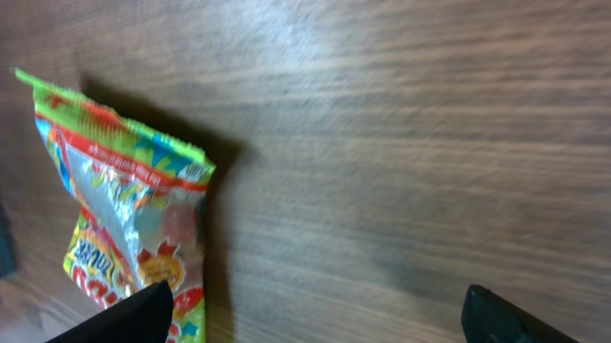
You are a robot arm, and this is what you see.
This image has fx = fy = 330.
the packet at 135,174 from fingertips, gripper axes ... left: 9 centimeters; up: 1 centimeter; forward: 7 centimeters
